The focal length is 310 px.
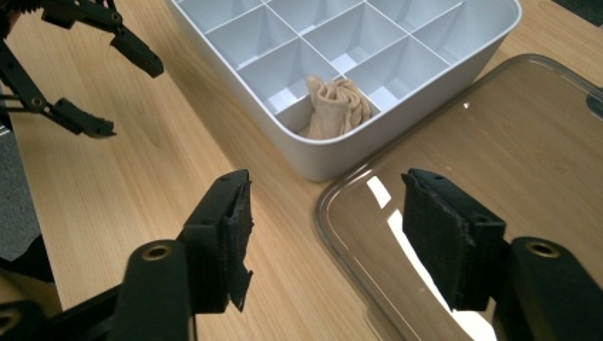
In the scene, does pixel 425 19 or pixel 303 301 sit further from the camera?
pixel 425 19

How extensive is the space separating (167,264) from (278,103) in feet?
0.913

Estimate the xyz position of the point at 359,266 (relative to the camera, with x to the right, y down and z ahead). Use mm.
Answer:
(47, 78, 249)

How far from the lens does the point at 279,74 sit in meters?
0.310

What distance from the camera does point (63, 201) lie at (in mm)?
293

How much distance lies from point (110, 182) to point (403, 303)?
0.286 metres

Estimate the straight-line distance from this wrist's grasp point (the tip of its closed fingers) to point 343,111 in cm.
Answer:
14.5

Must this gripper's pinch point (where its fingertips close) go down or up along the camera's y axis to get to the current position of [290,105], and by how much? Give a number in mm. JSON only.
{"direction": "up", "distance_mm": 59}

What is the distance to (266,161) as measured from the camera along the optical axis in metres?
0.298

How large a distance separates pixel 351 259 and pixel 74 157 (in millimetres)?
294

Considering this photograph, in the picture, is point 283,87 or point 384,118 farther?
point 283,87

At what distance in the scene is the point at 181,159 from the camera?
1.001ft

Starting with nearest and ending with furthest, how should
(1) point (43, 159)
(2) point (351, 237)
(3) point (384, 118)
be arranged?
(3) point (384, 118), (2) point (351, 237), (1) point (43, 159)

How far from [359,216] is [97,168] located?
26.0cm

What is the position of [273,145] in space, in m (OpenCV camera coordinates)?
(-0.027, -0.024, 0.305)

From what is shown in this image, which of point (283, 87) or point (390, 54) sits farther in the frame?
point (283, 87)

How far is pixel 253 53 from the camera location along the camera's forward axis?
0.350 m

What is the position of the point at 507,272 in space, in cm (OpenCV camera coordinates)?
(4.4, 2.2, 6.6)

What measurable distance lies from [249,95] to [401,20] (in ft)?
0.767

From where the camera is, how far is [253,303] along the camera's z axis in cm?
24.2

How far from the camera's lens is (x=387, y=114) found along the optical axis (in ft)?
0.742

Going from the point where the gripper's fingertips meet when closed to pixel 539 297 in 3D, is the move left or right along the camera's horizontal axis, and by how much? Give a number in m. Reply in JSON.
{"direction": "right", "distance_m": 0.032}

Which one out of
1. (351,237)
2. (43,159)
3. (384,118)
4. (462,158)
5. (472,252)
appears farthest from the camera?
(43,159)

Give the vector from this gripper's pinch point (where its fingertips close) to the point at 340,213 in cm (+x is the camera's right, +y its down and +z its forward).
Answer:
(2.6, 3.1, 15.7)

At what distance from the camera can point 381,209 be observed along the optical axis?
0.881ft

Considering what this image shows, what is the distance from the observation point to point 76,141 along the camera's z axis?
324 mm

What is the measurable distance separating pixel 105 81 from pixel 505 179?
43.4 centimetres
